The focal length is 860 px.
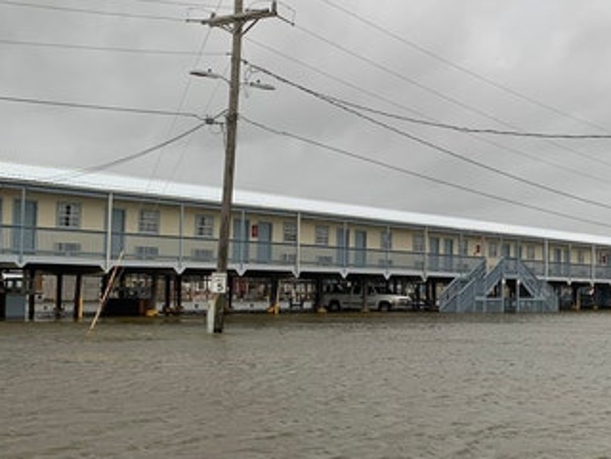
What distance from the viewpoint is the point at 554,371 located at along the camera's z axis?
57.1ft

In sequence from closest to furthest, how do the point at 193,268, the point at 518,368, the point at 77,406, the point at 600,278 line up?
the point at 77,406, the point at 518,368, the point at 193,268, the point at 600,278

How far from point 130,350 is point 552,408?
11.0 metres

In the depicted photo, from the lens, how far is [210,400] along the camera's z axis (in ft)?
40.6

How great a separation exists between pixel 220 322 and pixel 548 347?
9.98 metres

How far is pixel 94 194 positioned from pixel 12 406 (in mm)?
23416

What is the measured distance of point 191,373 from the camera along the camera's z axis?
617 inches

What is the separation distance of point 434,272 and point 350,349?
2794 centimetres

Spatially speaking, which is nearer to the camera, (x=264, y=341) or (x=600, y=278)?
(x=264, y=341)

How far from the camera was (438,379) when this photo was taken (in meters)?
15.5

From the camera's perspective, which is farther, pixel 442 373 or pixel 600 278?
pixel 600 278

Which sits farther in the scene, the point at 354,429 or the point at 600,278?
the point at 600,278

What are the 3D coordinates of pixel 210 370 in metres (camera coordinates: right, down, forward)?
(-1.75, 2.63, 16.37)

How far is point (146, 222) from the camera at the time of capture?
37.5 m

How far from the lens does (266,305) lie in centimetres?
5862

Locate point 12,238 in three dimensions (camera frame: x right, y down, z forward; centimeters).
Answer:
(-1022, 30, 3134)

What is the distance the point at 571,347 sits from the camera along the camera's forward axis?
2468cm

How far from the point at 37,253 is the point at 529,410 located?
23276 mm

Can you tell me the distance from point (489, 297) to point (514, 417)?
41.6m

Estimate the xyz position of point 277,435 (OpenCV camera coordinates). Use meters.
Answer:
(-0.30, 2.34, 9.86)

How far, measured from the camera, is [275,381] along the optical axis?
48.4 feet

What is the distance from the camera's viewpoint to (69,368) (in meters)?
16.3

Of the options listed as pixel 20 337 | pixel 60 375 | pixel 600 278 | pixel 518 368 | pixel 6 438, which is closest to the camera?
pixel 6 438
